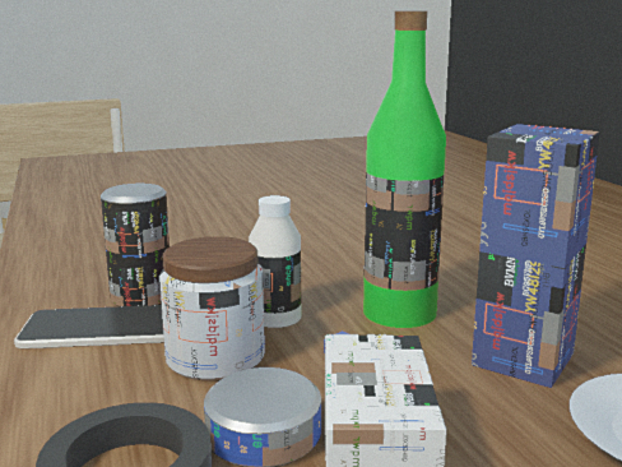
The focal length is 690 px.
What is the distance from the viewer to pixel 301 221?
3.373 feet

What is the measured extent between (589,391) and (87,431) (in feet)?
1.248

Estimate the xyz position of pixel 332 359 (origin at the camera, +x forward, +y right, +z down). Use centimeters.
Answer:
(49.0, 1.5, 8.8)

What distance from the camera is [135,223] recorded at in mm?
699

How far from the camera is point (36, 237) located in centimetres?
95.8

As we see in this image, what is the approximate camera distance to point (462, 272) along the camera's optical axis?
0.830 m

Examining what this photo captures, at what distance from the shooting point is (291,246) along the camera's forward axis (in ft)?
2.200

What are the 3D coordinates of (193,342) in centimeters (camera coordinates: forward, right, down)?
(57.7, -9.7, 9.0)

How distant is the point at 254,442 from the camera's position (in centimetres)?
47.1

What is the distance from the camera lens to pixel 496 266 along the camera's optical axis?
22.72 inches

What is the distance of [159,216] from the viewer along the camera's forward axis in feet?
2.340

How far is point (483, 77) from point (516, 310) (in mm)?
1122

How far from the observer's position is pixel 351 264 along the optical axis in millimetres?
856

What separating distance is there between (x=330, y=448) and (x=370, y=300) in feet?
0.967

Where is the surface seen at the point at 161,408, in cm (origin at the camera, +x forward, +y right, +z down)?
(51.0, -10.9, 12.7)
